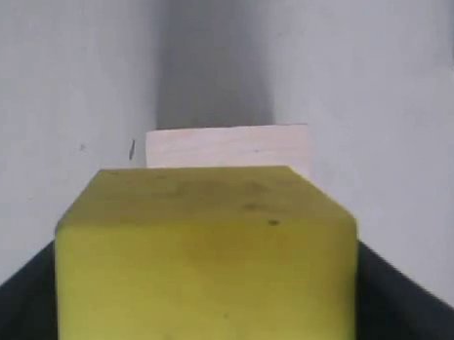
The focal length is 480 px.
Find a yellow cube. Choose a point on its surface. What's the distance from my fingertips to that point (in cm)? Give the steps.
Where the fingertips would meet: at (202, 272), depth ≈ 12.0 cm
Yellow cube: at (205, 278), depth ≈ 8.7 cm
Forward = object depth − fingertip depth = 8.7 − 12.0 = -3.3 cm
Right of the fingertips ≈ 0.0 cm
Down from the fingertips ≈ -0.8 cm
Straight-line distance = √(forward² + right² + down²) = √((-3.3)² + 0.0² + (-0.8)²) = 3.4 cm
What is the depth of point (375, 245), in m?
0.313
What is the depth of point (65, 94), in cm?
31.4
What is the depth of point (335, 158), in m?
0.316
